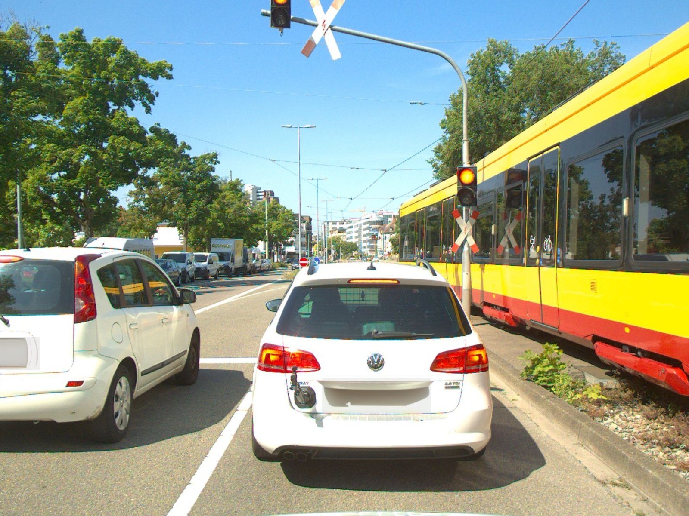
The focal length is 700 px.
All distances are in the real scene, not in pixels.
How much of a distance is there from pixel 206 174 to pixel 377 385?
2101 inches

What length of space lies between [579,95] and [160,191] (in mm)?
39433

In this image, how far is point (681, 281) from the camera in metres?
6.04

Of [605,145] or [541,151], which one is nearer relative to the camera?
[605,145]

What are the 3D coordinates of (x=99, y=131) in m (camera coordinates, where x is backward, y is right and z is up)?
(-34.41, -12.03, 5.95)

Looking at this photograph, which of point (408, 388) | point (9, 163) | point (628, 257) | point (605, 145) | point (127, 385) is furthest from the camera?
point (9, 163)

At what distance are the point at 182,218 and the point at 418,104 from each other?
38.0 metres

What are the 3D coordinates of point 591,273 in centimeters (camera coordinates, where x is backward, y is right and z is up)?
(-805, 289, -17)

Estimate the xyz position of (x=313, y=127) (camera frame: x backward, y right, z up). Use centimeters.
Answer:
(-4902, -221, 874)

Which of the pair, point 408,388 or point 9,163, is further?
point 9,163

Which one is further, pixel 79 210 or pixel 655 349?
pixel 79 210

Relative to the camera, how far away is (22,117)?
25.2 m

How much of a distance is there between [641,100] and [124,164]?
1252 inches

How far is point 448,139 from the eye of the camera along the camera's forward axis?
59.9 meters

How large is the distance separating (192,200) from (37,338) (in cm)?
5061

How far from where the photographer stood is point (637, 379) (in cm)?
756

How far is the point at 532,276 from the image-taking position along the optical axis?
1050 cm

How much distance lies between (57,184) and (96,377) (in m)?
29.9

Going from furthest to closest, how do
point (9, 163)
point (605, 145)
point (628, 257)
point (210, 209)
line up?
point (210, 209)
point (9, 163)
point (605, 145)
point (628, 257)

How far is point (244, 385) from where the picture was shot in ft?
26.9

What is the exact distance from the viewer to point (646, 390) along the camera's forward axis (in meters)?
7.31

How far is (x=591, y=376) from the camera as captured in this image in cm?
802

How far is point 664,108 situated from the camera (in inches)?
251
